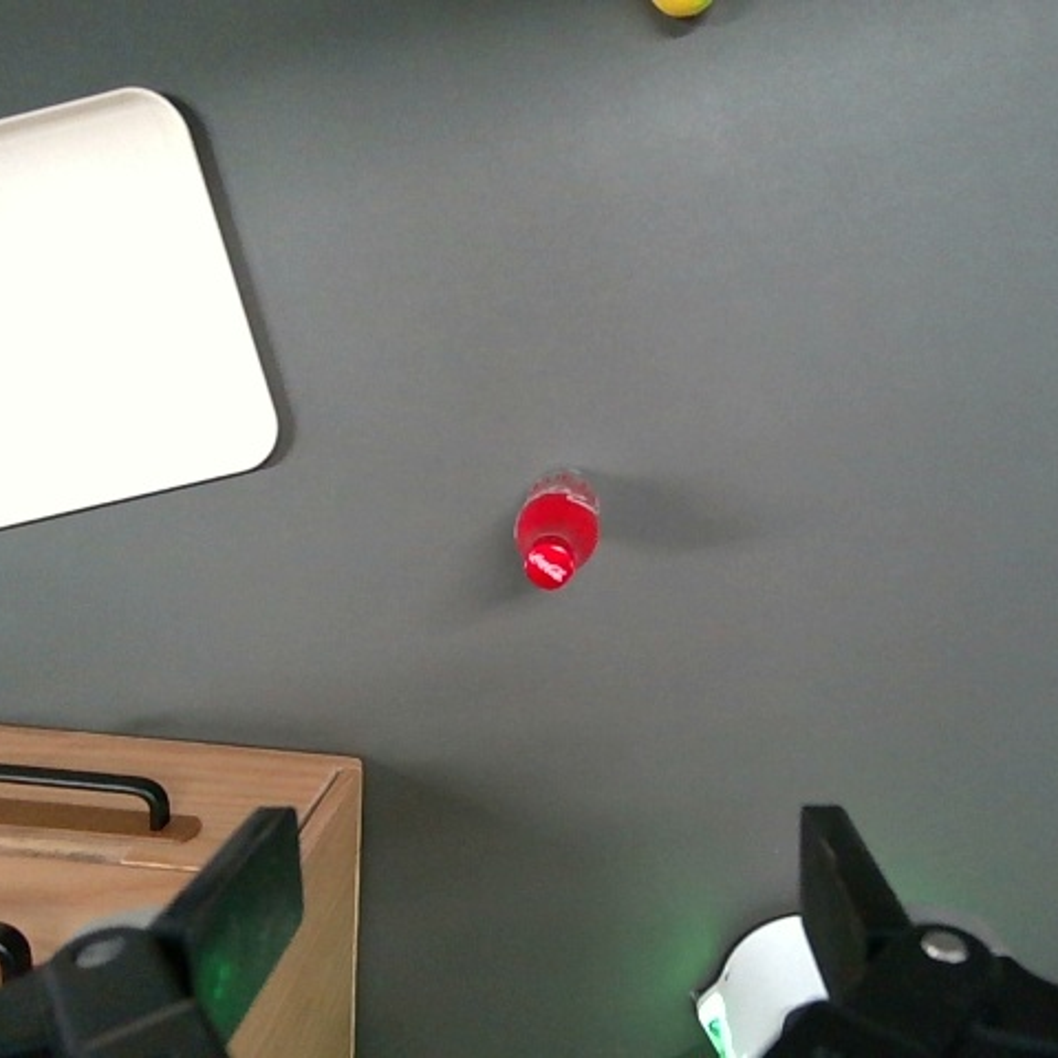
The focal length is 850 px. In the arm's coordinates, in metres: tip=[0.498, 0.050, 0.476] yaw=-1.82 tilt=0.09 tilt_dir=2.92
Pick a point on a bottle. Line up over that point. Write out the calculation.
Bottle: at (556, 523)
Where the gripper would land: (581, 463)
Offset right in the image: about -0.013 m
Offset up in the image: about -0.018 m
Image right, in the arm's axes = (cos(yaw), sin(yaw)) = (cos(-1.82), sin(-1.82)) = (-0.247, -0.969)
Image up, in the arm's axes = (-sin(yaw), cos(yaw)) = (0.969, -0.247)
Move = offset right * image right + offset up * image up = -0.013 * (-0.247, -0.969) + (-0.018) * (0.969, -0.247) = (-0.014, 0.017) m
New position = tip + move = (0.498, 0.050) + (-0.014, 0.017) = (0.484, 0.067) m
Length of the move = sqrt((-0.014)^2 + 0.017^2) = 0.022 m
Lined up before moving (within 0.02 m)? 0.022 >= 0.02, so no
